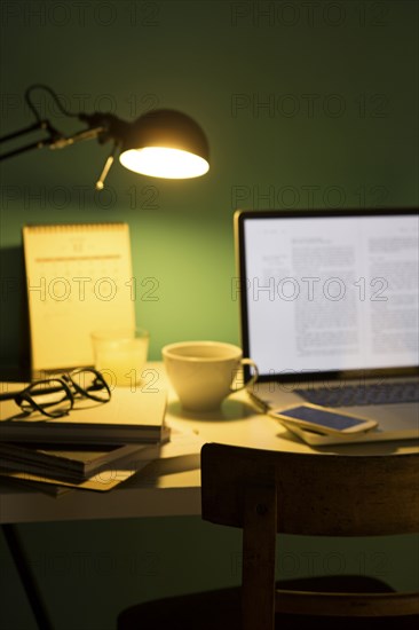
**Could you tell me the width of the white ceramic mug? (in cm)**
around 11.4 cm

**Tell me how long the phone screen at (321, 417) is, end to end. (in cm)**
around 10.0 cm

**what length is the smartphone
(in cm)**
around 12.4 cm

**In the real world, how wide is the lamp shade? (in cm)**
around 10.9 cm

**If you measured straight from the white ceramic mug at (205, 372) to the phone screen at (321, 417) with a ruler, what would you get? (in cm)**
around 16.4 cm

